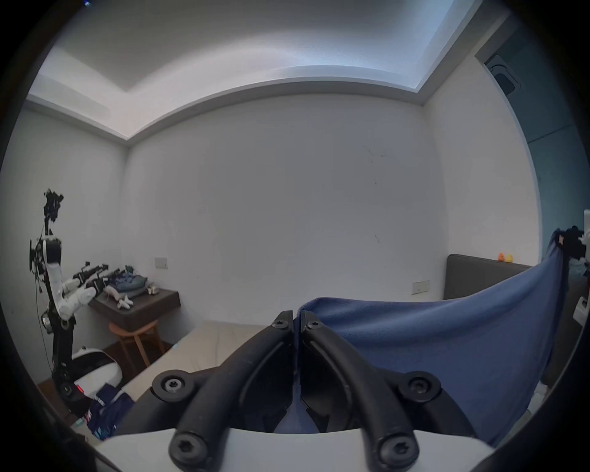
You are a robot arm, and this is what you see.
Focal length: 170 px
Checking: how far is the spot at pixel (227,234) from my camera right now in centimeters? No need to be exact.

~121 centimeters

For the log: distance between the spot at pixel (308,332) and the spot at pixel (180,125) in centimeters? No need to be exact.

~196 centimeters

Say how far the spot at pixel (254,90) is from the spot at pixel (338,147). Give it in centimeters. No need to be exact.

~84 centimeters

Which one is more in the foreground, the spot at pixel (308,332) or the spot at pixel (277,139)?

The spot at pixel (308,332)

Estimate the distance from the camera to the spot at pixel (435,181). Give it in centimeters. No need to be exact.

~107 centimeters

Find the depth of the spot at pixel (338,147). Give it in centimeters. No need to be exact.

~114 centimeters

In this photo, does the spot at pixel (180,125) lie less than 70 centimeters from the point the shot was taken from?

No

